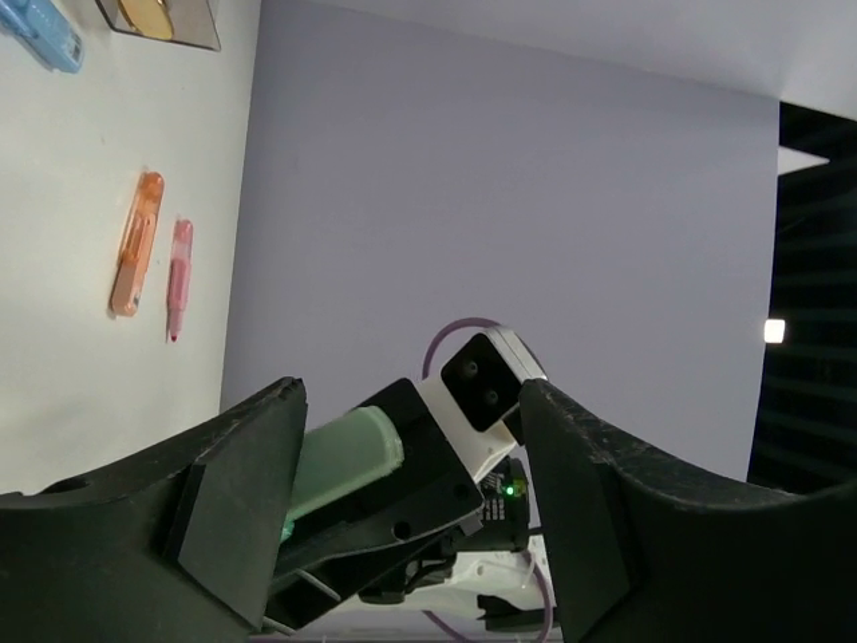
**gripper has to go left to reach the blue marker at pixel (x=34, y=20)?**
Yes.

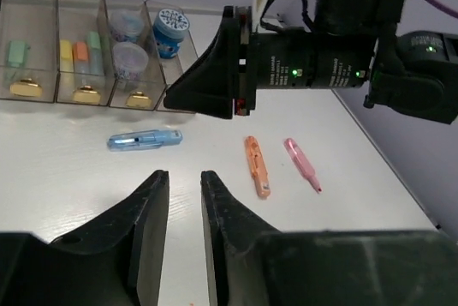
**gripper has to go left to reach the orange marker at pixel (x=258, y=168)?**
No.

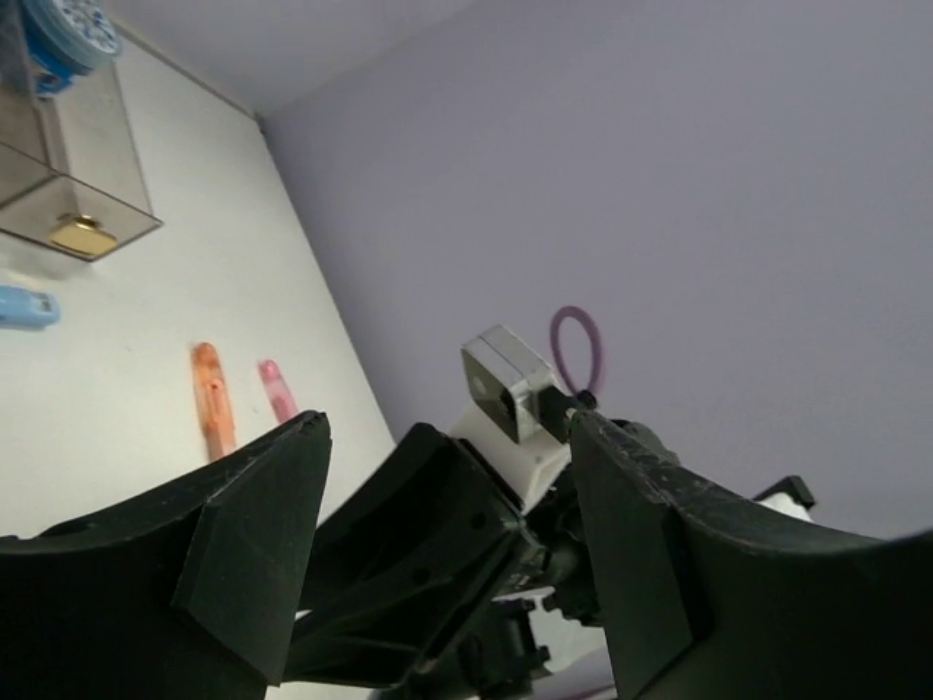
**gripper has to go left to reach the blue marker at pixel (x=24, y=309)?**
Yes.

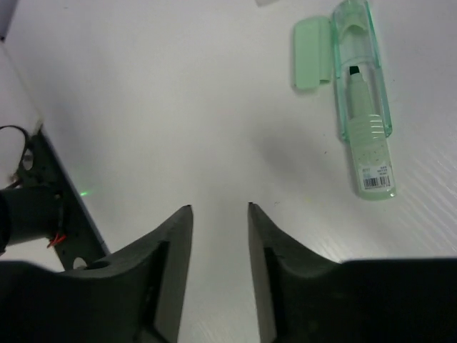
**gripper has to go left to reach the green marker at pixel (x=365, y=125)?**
No.

